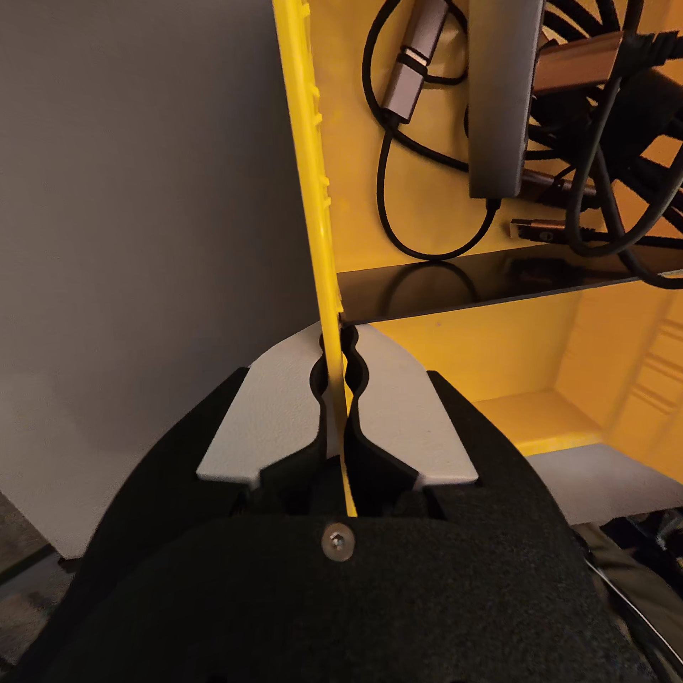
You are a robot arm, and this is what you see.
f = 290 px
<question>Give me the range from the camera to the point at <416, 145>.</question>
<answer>~153 millimetres</answer>
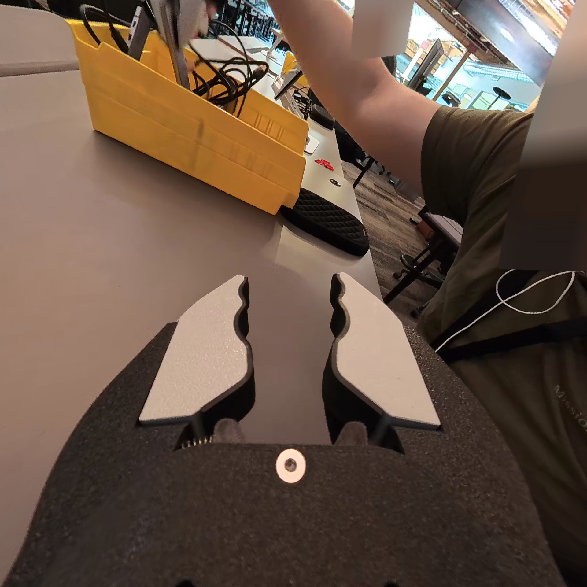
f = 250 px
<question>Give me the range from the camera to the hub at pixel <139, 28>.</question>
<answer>~309 millimetres</answer>
